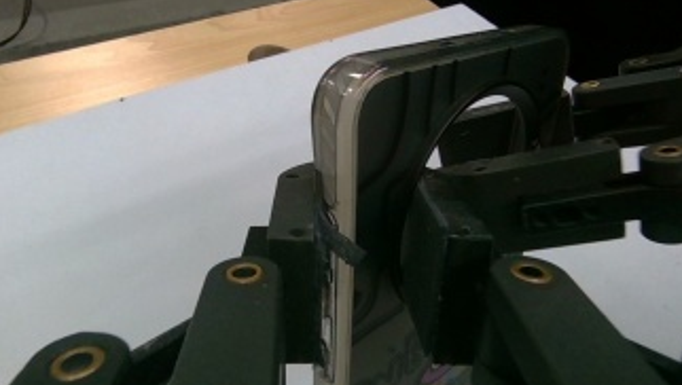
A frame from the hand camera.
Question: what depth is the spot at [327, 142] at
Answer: The camera is 8.3 centimeters from the spot at [327, 142].

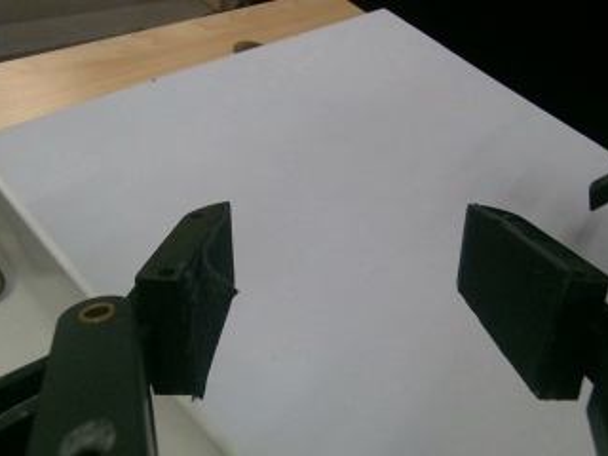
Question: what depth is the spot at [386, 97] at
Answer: The camera is 45.6 centimeters from the spot at [386, 97].

